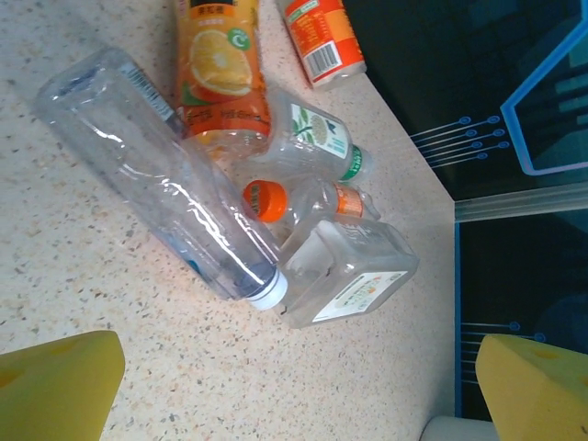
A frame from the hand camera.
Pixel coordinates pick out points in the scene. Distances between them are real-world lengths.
the spot at pixel (514, 407) ↔ the spot at pixel (54, 143) distance - 226 mm
depth to the spot at pixel (39, 182) - 183 mm
depth to the spot at pixel (65, 322) - 184 mm
distance from the spot at pixel (270, 362) to the spot at pixel (116, 175) - 193 mm
sensor-to-spot at pixel (514, 407) distance - 77 mm
the spot at pixel (270, 362) compared to the spot at pixel (118, 353), nearer - the spot at pixel (118, 353)
camera range to the spot at pixel (116, 175) - 182 mm
